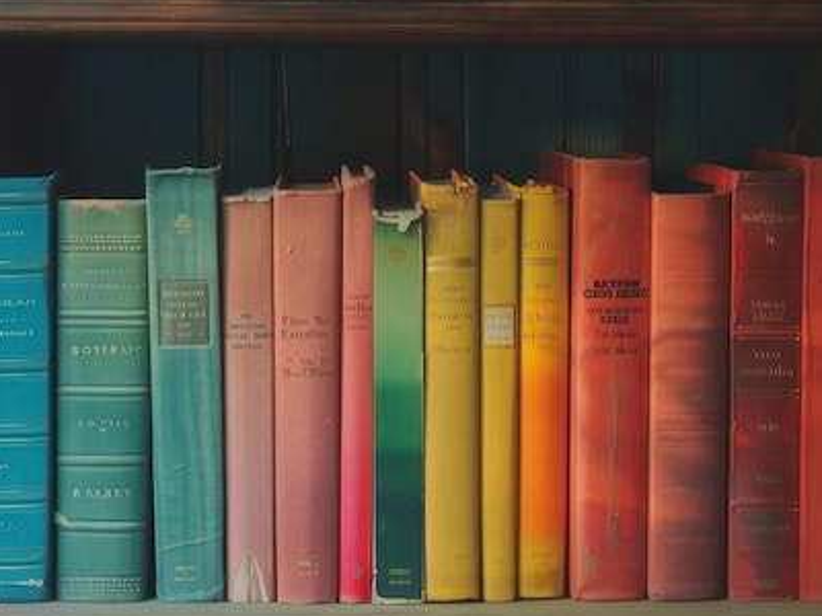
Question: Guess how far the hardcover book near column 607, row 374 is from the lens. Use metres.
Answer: Maybe 1.351 m.

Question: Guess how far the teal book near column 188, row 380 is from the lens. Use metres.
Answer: Maybe 1.354 m.

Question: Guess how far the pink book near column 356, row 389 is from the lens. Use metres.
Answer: Maybe 1.354 m.

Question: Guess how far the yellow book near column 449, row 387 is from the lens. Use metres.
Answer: Maybe 1.348 m.

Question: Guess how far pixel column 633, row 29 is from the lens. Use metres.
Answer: Maybe 1.323 m.

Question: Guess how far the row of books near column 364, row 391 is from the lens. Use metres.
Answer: Maybe 1.353 m.

